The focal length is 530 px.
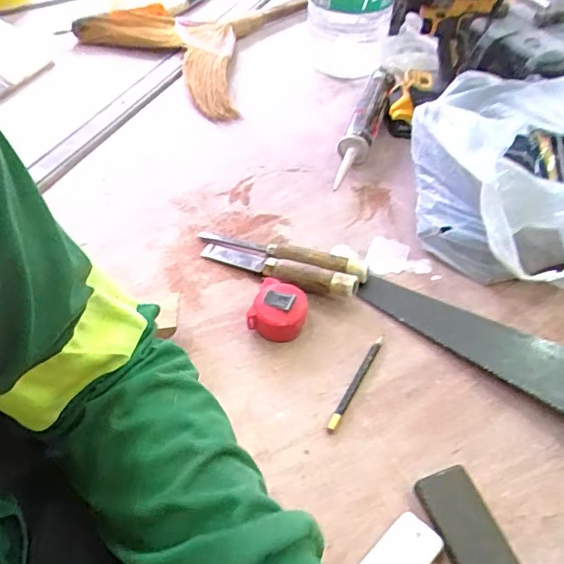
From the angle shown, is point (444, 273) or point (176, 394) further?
point (444, 273)

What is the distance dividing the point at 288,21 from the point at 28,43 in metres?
0.56

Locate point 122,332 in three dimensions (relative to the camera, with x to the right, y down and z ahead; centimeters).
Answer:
(-10.0, 3.1, 33.3)

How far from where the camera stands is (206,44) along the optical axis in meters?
1.07

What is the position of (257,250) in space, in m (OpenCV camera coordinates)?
(-0.031, -0.040, 0.693)

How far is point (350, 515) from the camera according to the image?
0.49 m

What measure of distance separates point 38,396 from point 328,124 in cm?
75.8

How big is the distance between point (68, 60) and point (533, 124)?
2.954ft

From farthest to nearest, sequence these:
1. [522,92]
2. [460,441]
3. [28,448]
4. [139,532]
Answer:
[522,92]
[460,441]
[28,448]
[139,532]

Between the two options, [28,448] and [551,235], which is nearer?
[28,448]

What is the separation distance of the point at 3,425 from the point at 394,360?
39.4 cm

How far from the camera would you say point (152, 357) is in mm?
338

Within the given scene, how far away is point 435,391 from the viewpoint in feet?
1.90

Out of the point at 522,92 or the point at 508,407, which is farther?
the point at 522,92

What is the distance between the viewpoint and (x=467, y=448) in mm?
536

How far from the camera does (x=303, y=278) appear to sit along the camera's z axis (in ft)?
2.09

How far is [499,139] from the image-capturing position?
0.64 m

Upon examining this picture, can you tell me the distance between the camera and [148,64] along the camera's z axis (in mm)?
1045

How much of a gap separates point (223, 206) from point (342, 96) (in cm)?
38.0

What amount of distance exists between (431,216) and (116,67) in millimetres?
720

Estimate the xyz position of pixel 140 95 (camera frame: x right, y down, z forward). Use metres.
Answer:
(-0.248, -0.328, 0.936)

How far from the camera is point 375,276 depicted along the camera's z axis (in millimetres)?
680

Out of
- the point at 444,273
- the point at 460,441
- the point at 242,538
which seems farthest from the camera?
the point at 444,273
